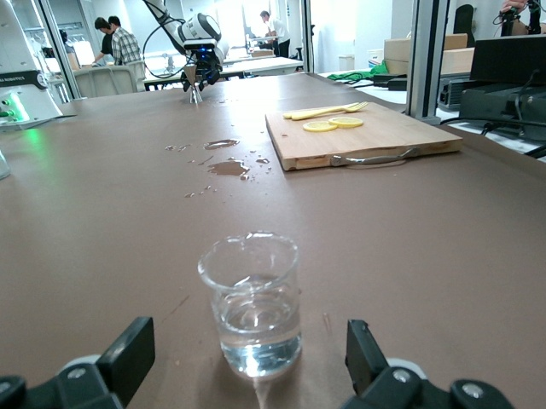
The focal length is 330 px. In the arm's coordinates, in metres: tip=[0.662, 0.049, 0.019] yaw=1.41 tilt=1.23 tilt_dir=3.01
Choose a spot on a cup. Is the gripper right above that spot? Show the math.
Cup: pixel (247, 270)
Going straight down, the gripper lands at: (258, 351)
Error right in the image ≈ -0.012 m
Error up in the image ≈ 0.079 m
Image right, in the arm's axes = (cos(yaw), sin(yaw)) = (cos(1.41), sin(1.41)) = (0.160, 0.987)
Image up, in the arm's axes = (-sin(yaw), cos(yaw)) = (-0.987, 0.160)
Move = error right · image right + error up · image up = -0.012 · (0.160, 0.987) + 0.079 · (-0.987, 0.160) = (-0.080, 0.001) m
Target = tip + move = (0.662, 0.049) + (-0.080, 0.001) = (0.582, 0.050) m
Length of the move = √((-0.080)² + 0.001²) = 0.080 m
Lined up (within 0.02 m)? 0.080 ≥ 0.02, so no
